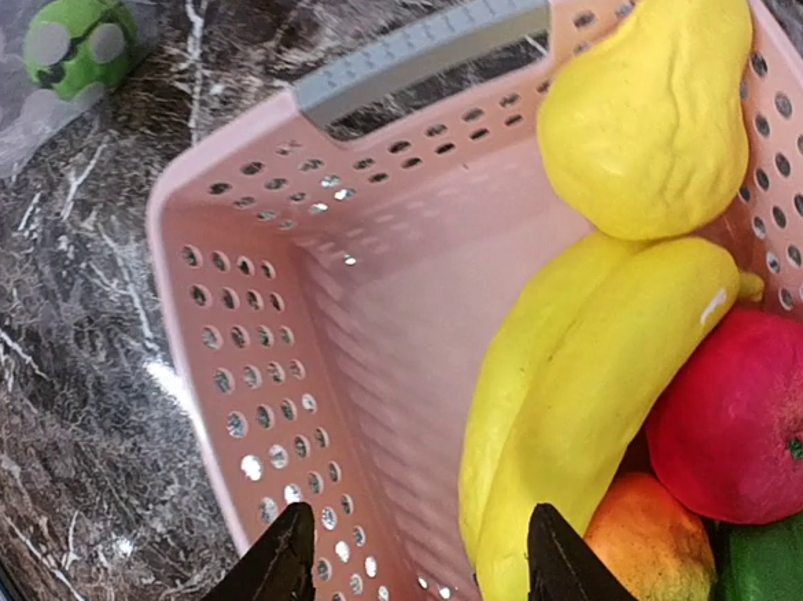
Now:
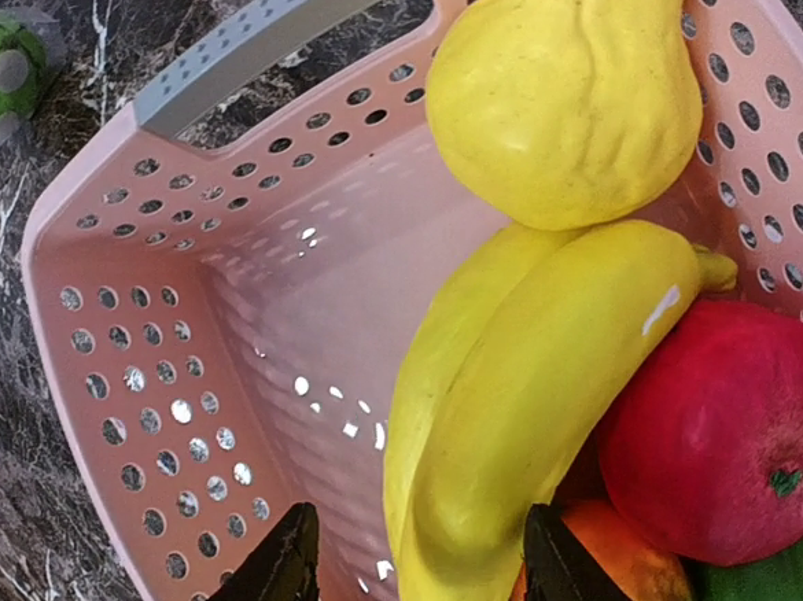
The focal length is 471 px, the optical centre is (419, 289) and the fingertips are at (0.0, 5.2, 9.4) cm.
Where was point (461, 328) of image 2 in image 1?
[552, 314]
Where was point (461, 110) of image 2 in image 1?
[576, 139]
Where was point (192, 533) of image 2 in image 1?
[281, 482]
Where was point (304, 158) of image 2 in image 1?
[412, 161]
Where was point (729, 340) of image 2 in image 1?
[759, 334]
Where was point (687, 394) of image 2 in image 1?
[727, 372]
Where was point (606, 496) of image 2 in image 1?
[647, 469]
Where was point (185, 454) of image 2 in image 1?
[278, 412]
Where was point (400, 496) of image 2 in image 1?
[483, 459]
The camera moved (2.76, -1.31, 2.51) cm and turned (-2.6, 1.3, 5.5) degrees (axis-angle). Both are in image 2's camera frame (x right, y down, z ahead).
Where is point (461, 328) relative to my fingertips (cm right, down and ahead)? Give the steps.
Match in image 1: (552, 314)
Lens distortion: small
Without the rotation = (552, 314) rotated by (2.6, -1.3, -5.5) degrees = (541, 280)
Disparity in x = 541 - 461 = 80 px
Pixels from centre = 541 - 419 = 122 px
Depth = (focal length · move right - pixels from centre · move ahead) / disparity = (471 · 2.76 - 122 · 2.51) / 80 = (1299.96 - 306.22) / 80 = 993.74 / 80 = 12.4 cm
Right of the camera = (x - centre x) · depth / focal length = (461 - 419) · 12.4 / 471 = 1.1 cm
Down from the camera = (y - centre y) · depth / focal length = (328 - 289) · 12.4 / 471 = 1.0 cm
Offset = (right, down, depth) - fingertips = (1.1, 1.0, 12.4) - (0.0, 5.2, 9.4) = (1.1, -4.2, 3.0) cm
If I closed now, would that point be between the fingertips? no
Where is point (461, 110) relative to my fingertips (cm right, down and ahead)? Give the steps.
Match in image 1: (576, 139)
Lens distortion: too large to triangulate
Depth by eye ≈ 10.0 cm
Right of the camera ≈ 1.0 cm
Down from the camera ≈ -4.0 cm
Offset = (right, down, depth) - fingertips = (1.0, -4.0, 10.0) - (0.0, 5.2, 9.4) = (1.0, -9.2, 0.6) cm
If I closed now, would that point be between the fingertips? no
